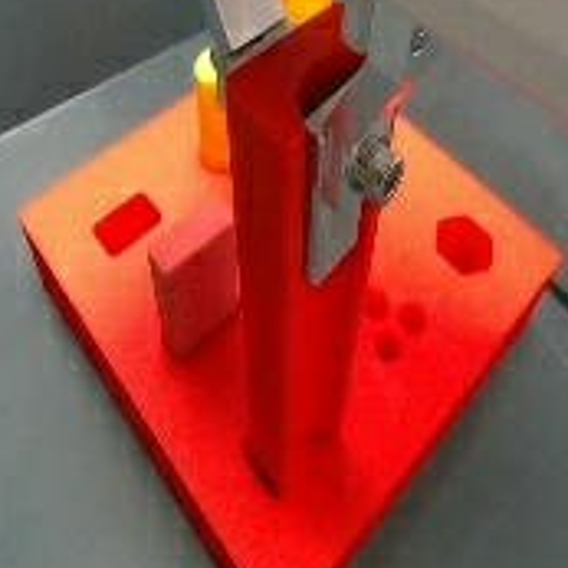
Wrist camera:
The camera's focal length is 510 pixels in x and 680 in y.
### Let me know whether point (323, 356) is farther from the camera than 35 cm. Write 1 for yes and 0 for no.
0

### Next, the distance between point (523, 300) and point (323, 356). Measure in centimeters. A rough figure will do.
Estimated: 15 cm.

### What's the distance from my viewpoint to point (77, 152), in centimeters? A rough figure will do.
About 39 cm from the camera.

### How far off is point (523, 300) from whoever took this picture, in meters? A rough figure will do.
It's 0.28 m away.

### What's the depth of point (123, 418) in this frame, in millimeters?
289 mm, roughly.

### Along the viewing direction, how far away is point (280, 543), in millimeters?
That's 214 mm.

